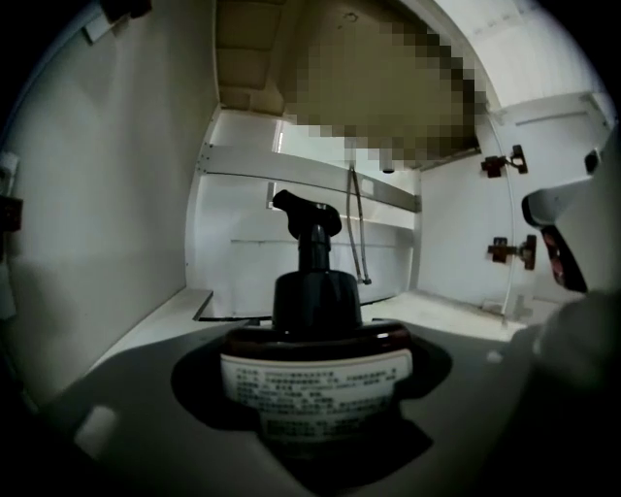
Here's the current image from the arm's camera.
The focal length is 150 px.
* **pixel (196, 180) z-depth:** 299mm
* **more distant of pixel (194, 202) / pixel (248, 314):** pixel (248, 314)
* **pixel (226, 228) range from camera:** 370mm
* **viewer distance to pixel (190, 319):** 168mm
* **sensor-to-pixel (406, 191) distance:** 565mm
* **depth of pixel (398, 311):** 232mm
